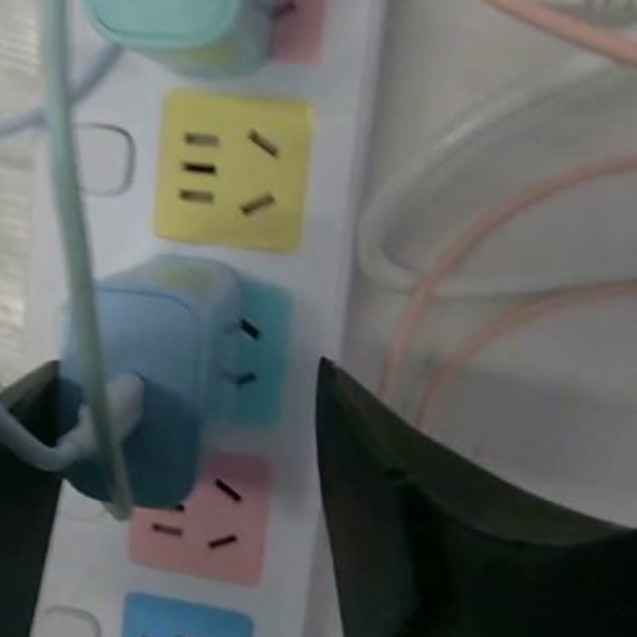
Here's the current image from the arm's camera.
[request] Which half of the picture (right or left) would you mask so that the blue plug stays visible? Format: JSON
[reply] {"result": "right"}
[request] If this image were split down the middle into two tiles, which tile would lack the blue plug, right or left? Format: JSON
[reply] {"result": "right"}
